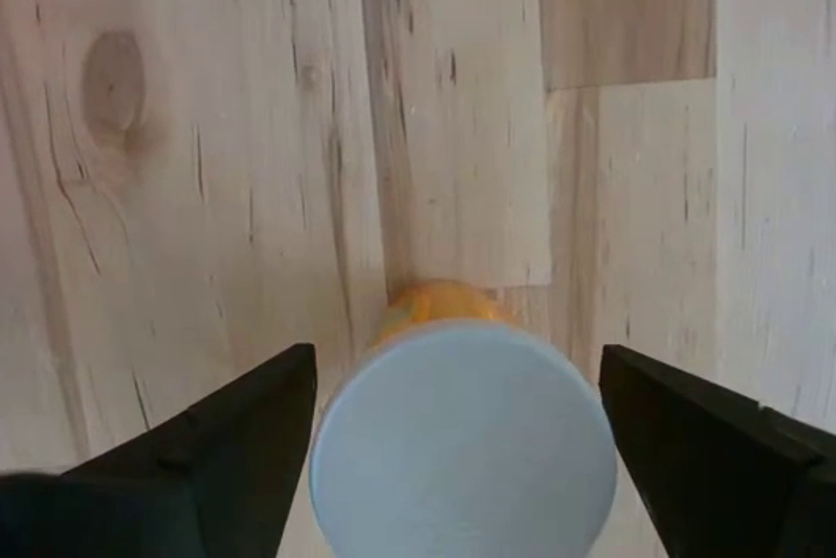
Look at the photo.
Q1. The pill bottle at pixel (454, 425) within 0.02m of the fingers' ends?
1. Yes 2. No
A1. 2. No

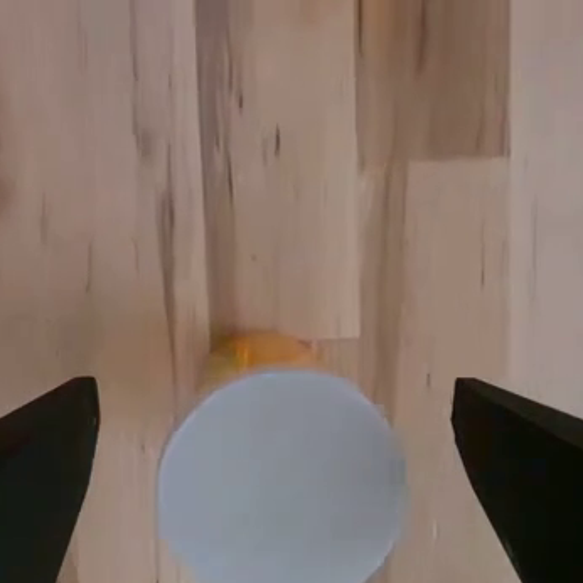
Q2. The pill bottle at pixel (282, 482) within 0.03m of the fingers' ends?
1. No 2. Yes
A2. 2. Yes

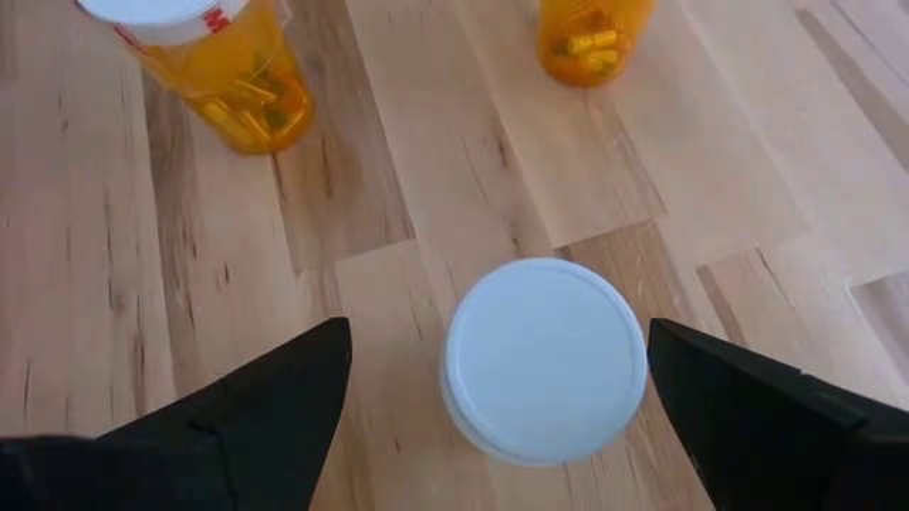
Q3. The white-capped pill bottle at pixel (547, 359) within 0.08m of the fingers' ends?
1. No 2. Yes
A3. 2. Yes

